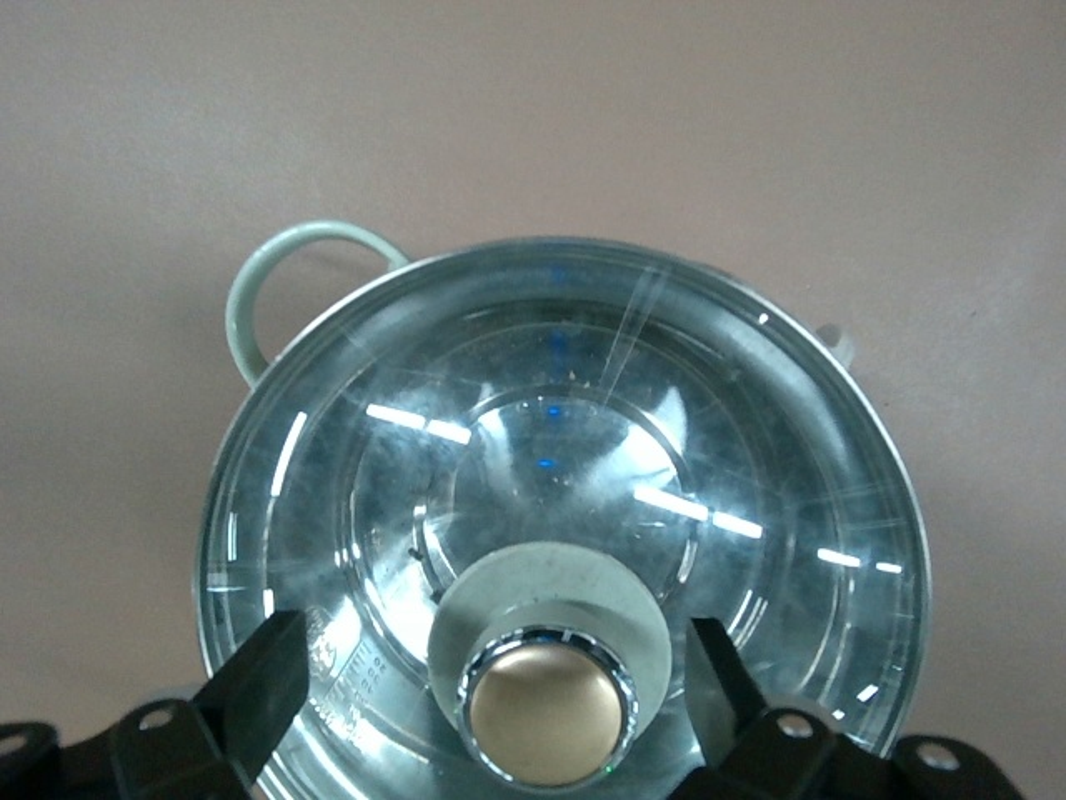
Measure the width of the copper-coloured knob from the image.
Approx. 3.6 cm
